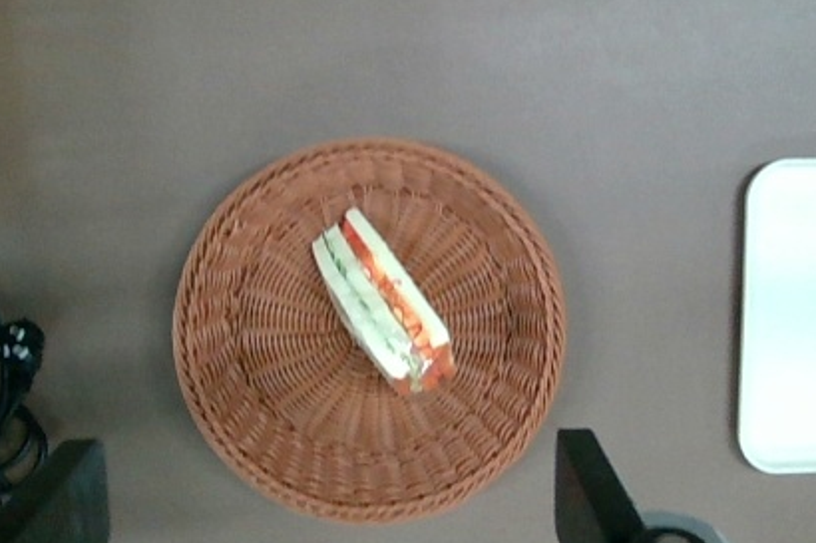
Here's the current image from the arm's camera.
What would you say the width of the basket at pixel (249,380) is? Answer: 29.3 centimeters
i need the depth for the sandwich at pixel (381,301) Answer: 53.6 centimeters
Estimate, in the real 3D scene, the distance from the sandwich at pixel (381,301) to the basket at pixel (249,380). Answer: 15.3 centimeters
